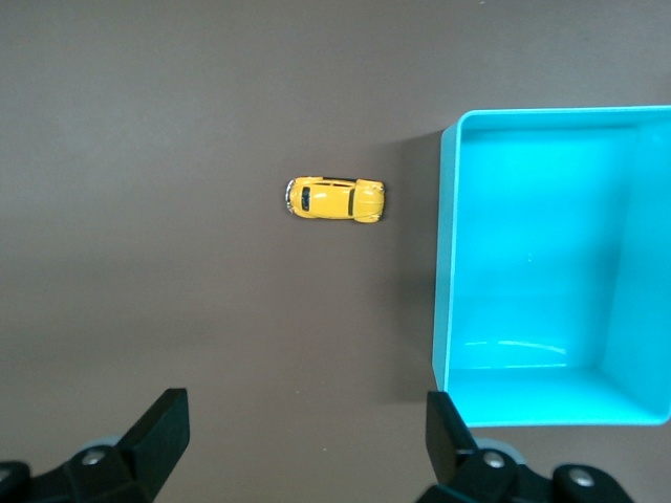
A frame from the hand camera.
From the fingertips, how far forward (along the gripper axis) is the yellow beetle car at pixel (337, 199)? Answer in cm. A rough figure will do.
29 cm.

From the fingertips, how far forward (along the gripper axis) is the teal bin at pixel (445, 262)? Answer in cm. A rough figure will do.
27 cm.

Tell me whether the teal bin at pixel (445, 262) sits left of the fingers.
No.

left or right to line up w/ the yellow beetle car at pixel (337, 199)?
Right.

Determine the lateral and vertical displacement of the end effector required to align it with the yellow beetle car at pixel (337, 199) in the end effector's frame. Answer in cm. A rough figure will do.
1 cm right / 9 cm up.

